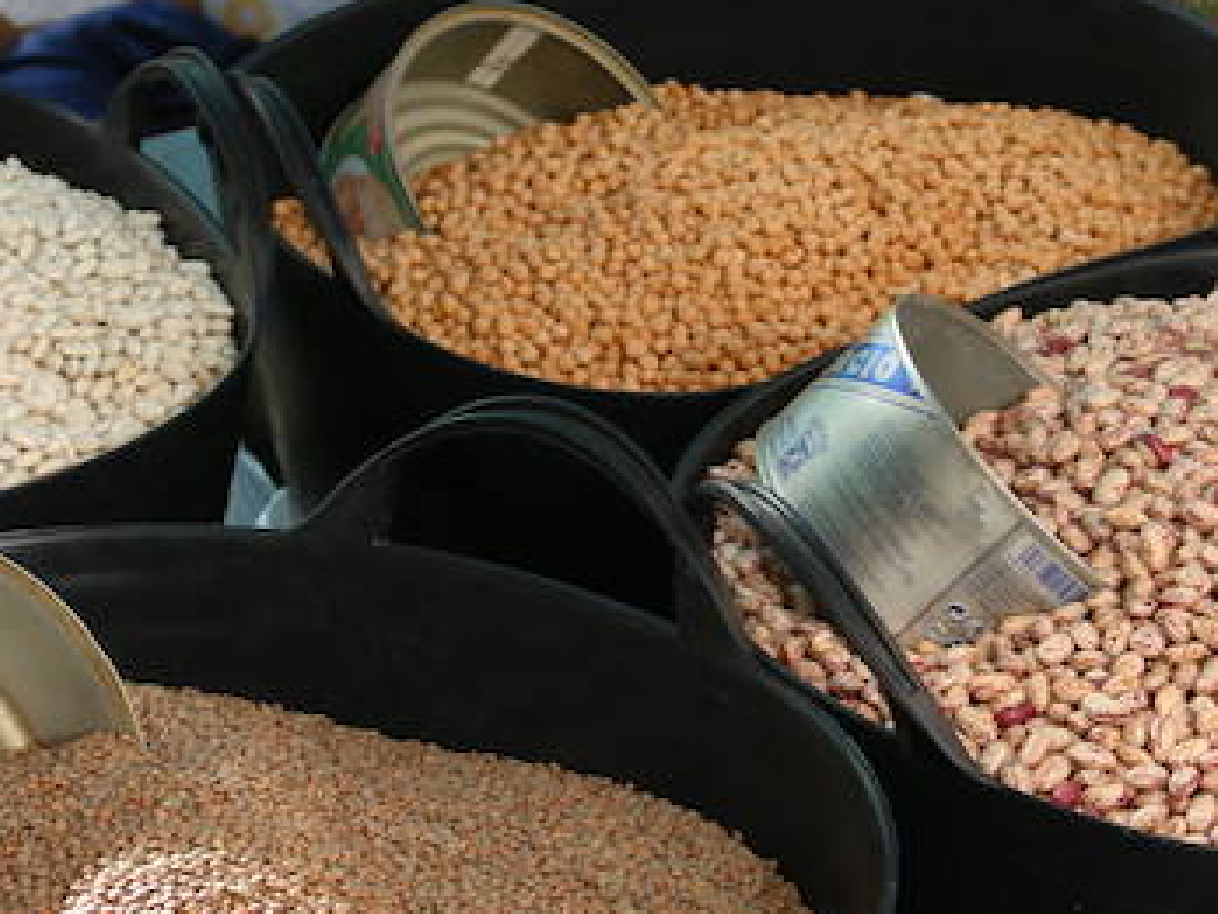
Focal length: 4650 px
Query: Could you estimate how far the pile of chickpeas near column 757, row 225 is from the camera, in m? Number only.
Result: 1.648
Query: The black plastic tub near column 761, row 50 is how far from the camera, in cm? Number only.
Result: 182.6
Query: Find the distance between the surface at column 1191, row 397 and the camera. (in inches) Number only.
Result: 57.1
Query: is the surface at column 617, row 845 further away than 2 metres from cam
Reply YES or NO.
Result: NO
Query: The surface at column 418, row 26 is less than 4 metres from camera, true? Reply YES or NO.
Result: YES
